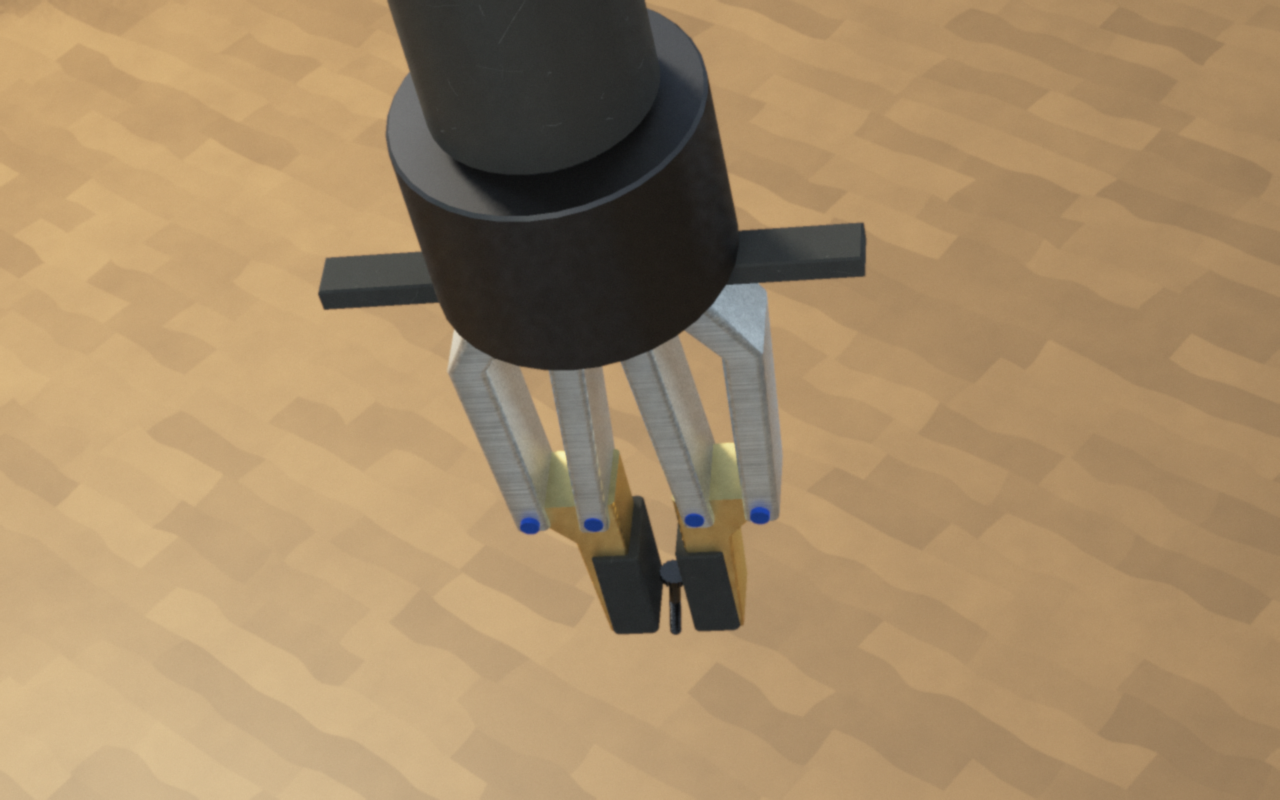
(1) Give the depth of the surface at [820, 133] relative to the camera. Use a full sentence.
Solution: Seen from the camera, the surface at [820, 133] lies at a depth of 6.6 feet.
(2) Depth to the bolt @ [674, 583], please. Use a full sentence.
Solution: The depth at the bolt @ [674, 583] is 2.0 feet.
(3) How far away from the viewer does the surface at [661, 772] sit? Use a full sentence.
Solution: Seen from the camera, the surface at [661, 772] lies at a depth of 5.1 feet.
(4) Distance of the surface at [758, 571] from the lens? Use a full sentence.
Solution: The depth at the surface at [758, 571] is 5.5 feet.
